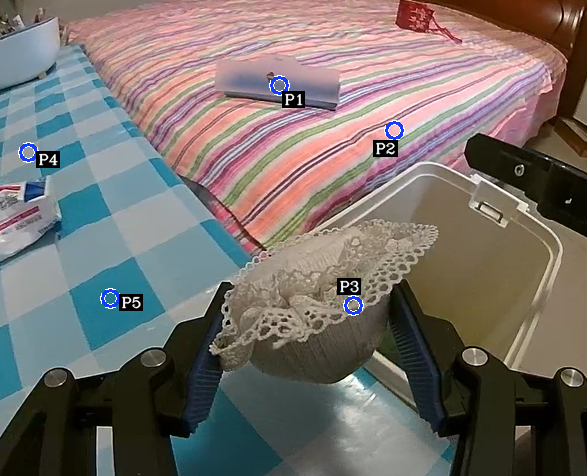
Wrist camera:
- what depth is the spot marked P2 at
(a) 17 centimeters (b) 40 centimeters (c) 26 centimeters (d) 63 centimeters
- b
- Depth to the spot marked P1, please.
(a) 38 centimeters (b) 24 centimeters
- a
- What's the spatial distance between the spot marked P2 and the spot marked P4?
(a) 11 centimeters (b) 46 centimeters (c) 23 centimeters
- b
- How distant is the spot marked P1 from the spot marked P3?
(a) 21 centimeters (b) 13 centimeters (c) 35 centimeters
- c
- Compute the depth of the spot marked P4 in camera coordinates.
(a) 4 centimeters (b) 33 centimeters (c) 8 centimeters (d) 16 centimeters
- b
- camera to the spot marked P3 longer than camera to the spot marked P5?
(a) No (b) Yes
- a
